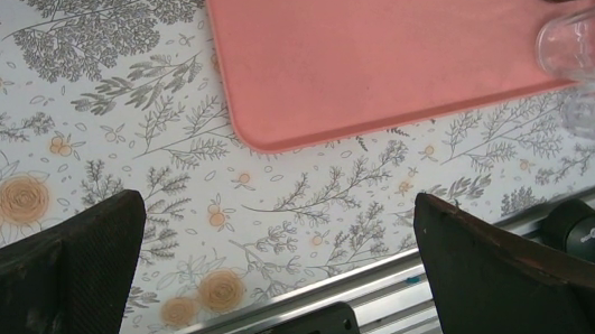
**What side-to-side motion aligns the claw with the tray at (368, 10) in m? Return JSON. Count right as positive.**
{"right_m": 0.079}

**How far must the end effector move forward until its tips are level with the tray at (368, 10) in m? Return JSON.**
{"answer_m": 0.260}

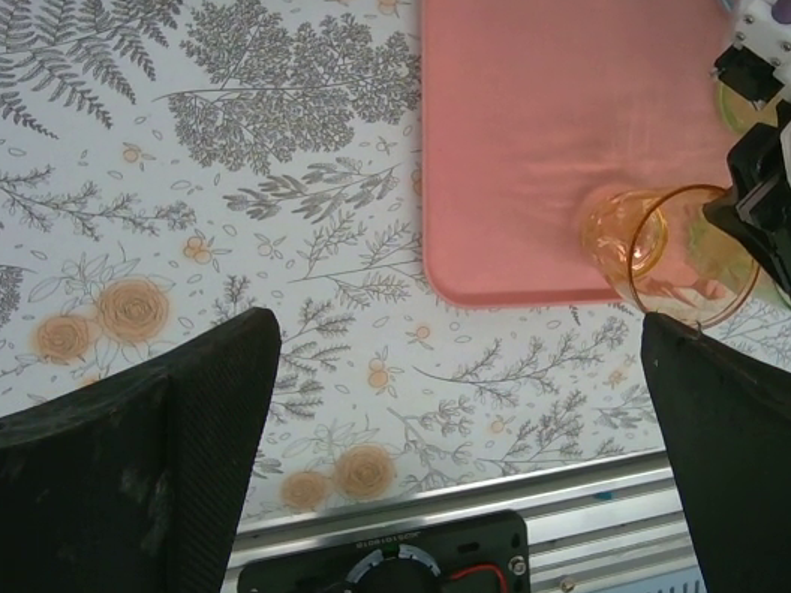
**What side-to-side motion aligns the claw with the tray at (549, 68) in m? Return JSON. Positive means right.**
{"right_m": 0.061}

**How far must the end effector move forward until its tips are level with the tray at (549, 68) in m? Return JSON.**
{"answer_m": 0.269}

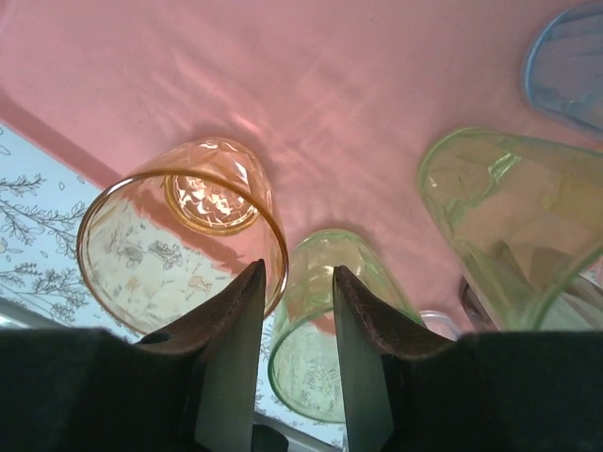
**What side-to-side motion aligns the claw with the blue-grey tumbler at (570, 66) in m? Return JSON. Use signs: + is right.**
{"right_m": 0.128}

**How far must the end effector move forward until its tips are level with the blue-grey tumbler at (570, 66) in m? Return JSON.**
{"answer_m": 0.089}

